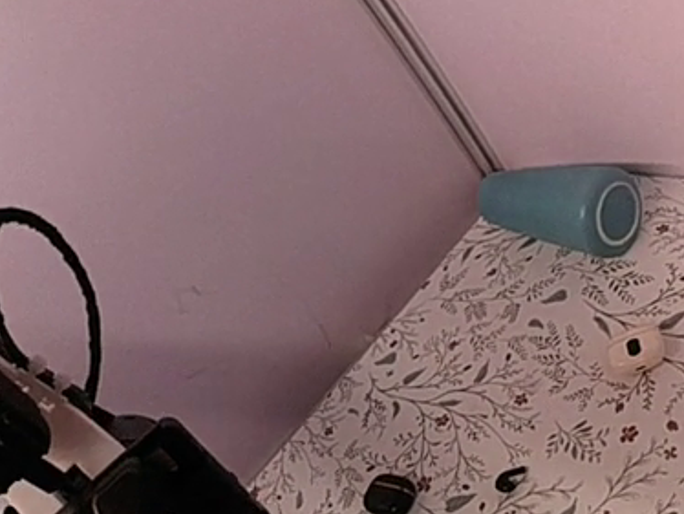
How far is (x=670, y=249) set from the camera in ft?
1.946

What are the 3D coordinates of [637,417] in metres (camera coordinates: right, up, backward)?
(0.252, -0.137, -0.481)

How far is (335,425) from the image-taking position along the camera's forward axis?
73.4 centimetres

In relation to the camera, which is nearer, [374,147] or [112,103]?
[112,103]

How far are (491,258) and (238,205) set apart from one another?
327 mm

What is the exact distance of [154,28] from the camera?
2.261 feet

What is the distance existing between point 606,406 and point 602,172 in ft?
0.798

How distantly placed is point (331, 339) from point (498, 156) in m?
0.372

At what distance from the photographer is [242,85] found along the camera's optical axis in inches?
29.61

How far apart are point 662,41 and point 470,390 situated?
41.4cm

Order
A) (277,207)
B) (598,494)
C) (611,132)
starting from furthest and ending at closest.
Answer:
(277,207) → (611,132) → (598,494)

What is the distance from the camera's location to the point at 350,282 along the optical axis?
86.3 cm

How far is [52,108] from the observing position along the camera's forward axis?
25.42 inches

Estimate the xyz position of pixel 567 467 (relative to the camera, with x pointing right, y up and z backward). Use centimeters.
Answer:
(19.4, -18.1, -49.4)

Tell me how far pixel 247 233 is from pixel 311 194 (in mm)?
101

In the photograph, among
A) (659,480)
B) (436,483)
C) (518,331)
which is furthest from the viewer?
(518,331)

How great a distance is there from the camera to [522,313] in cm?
67.4

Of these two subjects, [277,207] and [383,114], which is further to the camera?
[383,114]

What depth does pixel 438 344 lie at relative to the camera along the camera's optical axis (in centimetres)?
72.5

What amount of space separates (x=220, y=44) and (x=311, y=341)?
0.408m

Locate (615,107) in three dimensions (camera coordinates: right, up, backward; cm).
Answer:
(31.5, 17.7, -66.4)

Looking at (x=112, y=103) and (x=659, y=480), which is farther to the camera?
(x=112, y=103)

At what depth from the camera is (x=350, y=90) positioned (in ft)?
2.711
